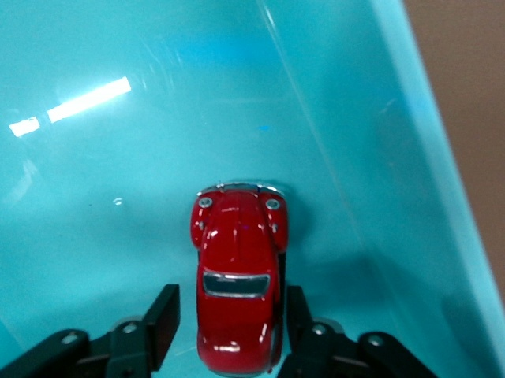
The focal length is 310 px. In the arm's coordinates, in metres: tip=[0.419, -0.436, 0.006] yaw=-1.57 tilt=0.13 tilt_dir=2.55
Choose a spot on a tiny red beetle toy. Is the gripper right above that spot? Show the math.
Tiny red beetle toy: pixel (239, 220)
Where the gripper would land: (234, 301)
Error right in the image: about 0.006 m
Error up in the image: about 0.052 m
Image right, in the arm's axes = (cos(yaw), sin(yaw)) = (cos(-1.57), sin(-1.57)) = (0.001, -1.000)
Image up, in the arm's axes = (-sin(yaw), cos(yaw)) = (1.000, 0.001)
Move = error right * image right + error up * image up = 0.006 * (0.001, -1.000) + 0.052 * (1.000, 0.001) = (0.052, -0.006) m
Goal = tip + move = (0.419, -0.436) + (0.052, -0.006) = (0.471, -0.442) m
Length of the move = sqrt(0.052^2 + (-0.006)^2) = 0.052 m
Lined up (within 0.02 m)? 0.052 >= 0.02, so no
